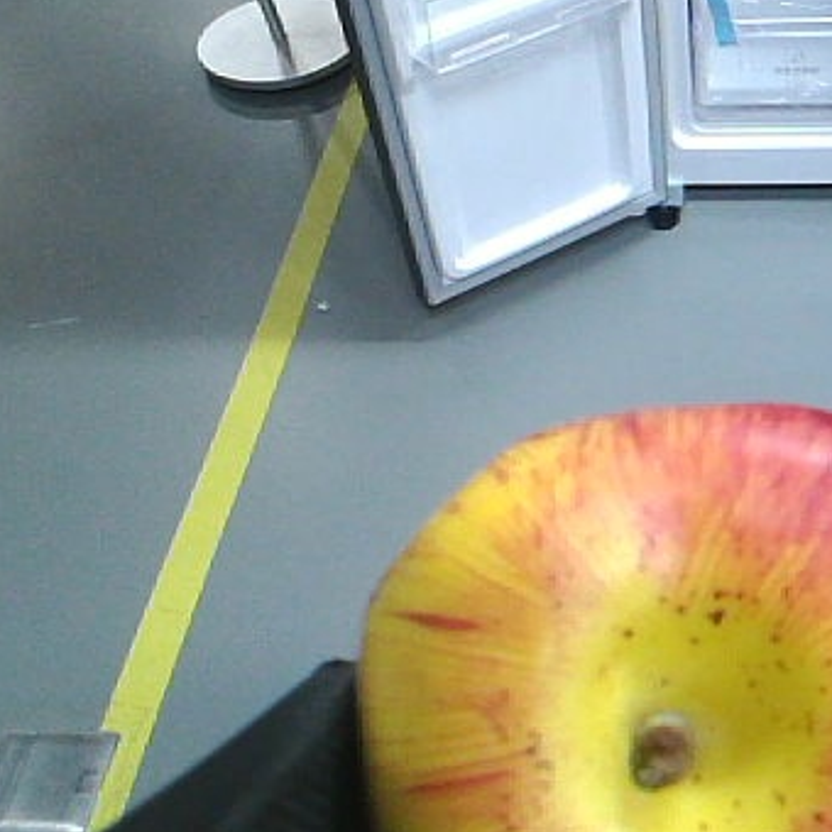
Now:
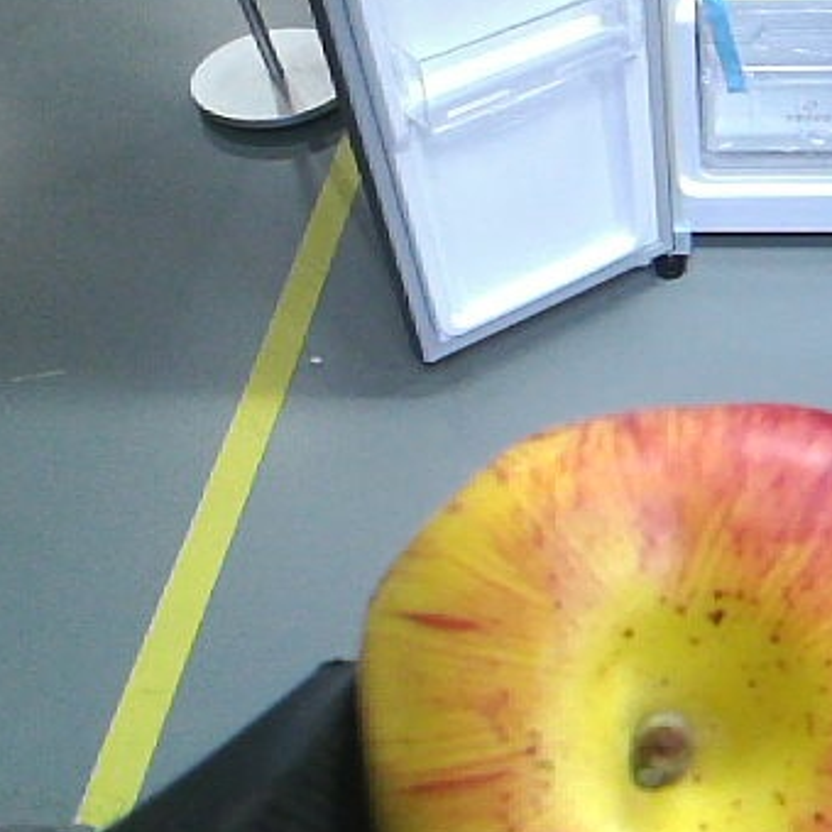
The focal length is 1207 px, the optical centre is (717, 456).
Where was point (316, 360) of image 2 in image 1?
[323, 307]
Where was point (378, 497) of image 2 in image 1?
[385, 433]
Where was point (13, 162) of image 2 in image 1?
[22, 124]
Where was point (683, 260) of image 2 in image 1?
[677, 211]
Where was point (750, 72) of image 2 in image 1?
[740, 25]
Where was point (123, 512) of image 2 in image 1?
[139, 448]
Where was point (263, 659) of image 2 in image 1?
[277, 582]
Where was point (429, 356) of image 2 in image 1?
[433, 299]
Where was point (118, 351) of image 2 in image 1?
[130, 299]
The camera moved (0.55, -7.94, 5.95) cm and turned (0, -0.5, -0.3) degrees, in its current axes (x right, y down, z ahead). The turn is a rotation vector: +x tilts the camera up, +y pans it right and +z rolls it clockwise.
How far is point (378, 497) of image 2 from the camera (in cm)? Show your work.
Same point in image 1: (385, 433)
Lens distortion: small
With the camera's turn undone = (385, 433) rotated by (0, 0.5, 0.3) degrees = (396, 431)
Disparity in y = 431 − 497 = -66 px
Pixels from centre = 431 − 456 = -25 px
Depth = (focal length × move down − pixels from centre × move ahead) / disparity = (1207 × (-7.94) − (-25) × 5.95) / (-66) = (-9583.58 − (-148.75)) / (-66) = -9434.83 / (-66) = 143.0 cm
